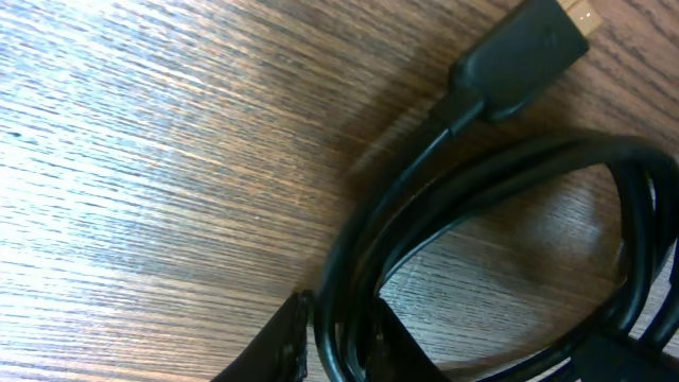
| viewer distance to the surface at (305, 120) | 71 mm |
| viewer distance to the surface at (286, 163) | 75 mm |
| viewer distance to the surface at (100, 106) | 63 mm |
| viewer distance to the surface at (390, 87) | 71 mm |
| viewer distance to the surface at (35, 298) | 81 mm |
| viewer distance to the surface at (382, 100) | 72 mm |
